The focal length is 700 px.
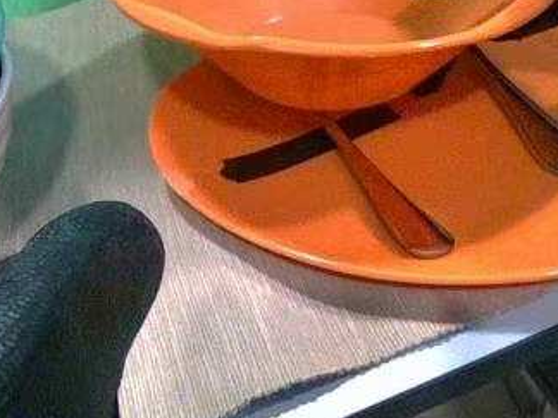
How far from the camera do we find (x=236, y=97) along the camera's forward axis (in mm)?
316

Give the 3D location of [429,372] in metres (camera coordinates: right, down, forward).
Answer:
(0.047, 0.051, 0.217)

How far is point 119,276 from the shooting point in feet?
0.29

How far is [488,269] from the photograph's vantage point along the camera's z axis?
22.5 centimetres

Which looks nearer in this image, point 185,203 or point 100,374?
point 100,374

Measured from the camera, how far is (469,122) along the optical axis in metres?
0.28

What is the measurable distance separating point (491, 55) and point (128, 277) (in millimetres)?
260

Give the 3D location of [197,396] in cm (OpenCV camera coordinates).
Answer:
(-2.5, 5.9, 22.4)

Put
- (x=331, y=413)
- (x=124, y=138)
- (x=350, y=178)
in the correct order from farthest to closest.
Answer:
(x=124, y=138)
(x=350, y=178)
(x=331, y=413)

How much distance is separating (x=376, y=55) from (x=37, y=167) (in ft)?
0.58

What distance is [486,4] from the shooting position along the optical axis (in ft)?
0.95

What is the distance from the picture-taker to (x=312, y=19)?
35.0 centimetres

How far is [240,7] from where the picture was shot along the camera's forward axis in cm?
34.2

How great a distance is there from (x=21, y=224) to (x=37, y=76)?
0.399ft

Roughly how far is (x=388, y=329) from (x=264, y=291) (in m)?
0.05

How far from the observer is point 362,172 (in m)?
0.27

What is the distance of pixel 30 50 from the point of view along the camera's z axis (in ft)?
1.34

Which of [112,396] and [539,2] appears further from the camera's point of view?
[539,2]

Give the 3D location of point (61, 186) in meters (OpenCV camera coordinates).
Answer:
(-0.094, -0.010, 0.309)

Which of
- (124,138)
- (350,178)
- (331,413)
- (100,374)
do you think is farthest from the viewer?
(124,138)

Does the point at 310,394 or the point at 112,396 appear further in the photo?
the point at 310,394

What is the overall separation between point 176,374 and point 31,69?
23.0 centimetres
